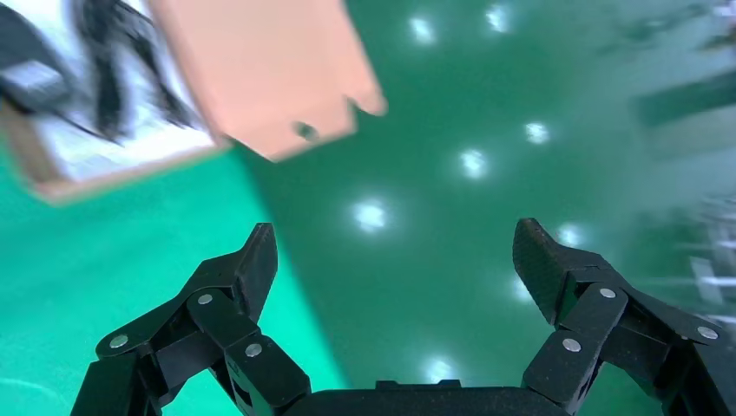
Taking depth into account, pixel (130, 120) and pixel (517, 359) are 68 cm apart.
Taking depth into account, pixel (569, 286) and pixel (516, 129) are 69 cm apart.
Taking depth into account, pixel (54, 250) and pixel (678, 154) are 112 cm apart.
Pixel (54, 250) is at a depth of 37 cm.
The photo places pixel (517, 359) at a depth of 66 cm.
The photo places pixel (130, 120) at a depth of 42 cm.
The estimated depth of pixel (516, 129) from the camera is 73 cm.
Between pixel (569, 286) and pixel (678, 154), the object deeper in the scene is pixel (678, 154).
